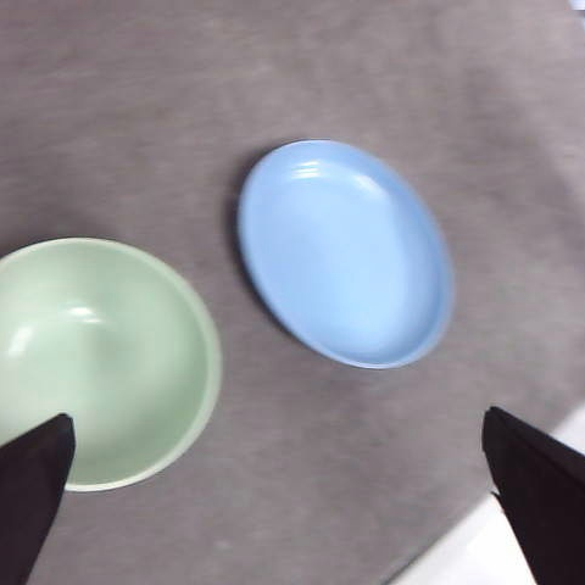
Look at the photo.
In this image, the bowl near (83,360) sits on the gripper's left.
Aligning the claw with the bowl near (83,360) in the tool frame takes 125 mm left and 90 mm down.
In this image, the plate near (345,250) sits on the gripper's right.
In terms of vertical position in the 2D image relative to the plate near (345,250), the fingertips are further down.
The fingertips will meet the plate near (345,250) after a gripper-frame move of 53 mm right, 59 mm down and 344 mm forward.
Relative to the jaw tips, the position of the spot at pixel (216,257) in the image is higher.
